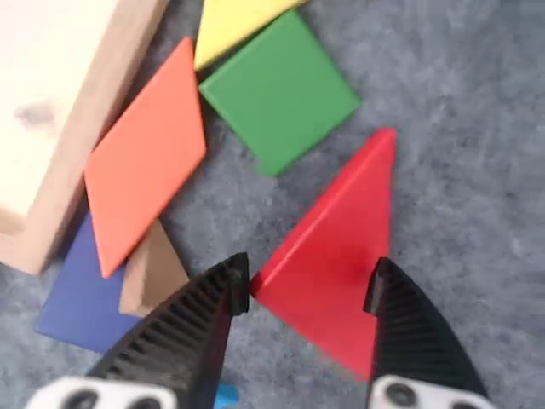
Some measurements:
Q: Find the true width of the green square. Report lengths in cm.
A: 3.5
